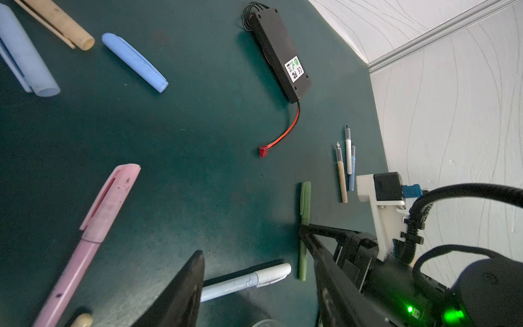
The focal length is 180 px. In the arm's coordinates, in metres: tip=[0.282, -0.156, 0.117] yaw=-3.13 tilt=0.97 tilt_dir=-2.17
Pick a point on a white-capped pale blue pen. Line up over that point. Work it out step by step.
White-capped pale blue pen: pixel (246, 280)
Where the gripper would land: (181, 240)
Offset right in the picture ~ 0.071 m
Offset up in the picture ~ -0.043 m
Picture right, in the arm's axes = (cos(yaw), sin(yaw)) = (cos(-3.13), sin(-3.13)) = (-1.000, -0.012)
Picture up, in the arm's axes = (-sin(yaw), cos(yaw)) = (0.012, -1.000)
Move = offset right * picture right + offset up * picture up = 0.071 * (-1.000, -0.012) + (-0.043) * (0.012, -1.000) = (-0.072, 0.042) m
Target = tip + move = (0.282, -0.156) + (-0.072, 0.042) = (0.210, -0.114) m
Distance to move = sqrt((-0.072)**2 + 0.042**2) = 0.083 m
Lined up before moving (within 0.02 m)? 0.083 >= 0.02, so no
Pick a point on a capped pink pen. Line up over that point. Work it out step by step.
Capped pink pen: pixel (93, 226)
Where the gripper would land: (181, 240)
Offset right in the picture ~ -0.067 m
Offset up in the picture ~ 0.015 m
Picture right, in the arm's axes = (cos(yaw), sin(yaw)) = (cos(-3.13), sin(-3.13)) = (-1.000, -0.012)
Picture up, in the arm's axes = (-sin(yaw), cos(yaw)) = (0.012, -1.000)
Move = offset right * picture right + offset up * picture up = -0.067 * (-1.000, -0.012) + 0.015 * (0.012, -1.000) = (0.067, -0.014) m
Target = tip + move = (0.282, -0.156) + (0.067, -0.014) = (0.349, -0.170) m
Distance to move = sqrt(0.067**2 + (-0.014)**2) = 0.068 m
Lined up before moving (within 0.02 m)? 0.068 >= 0.02, so no
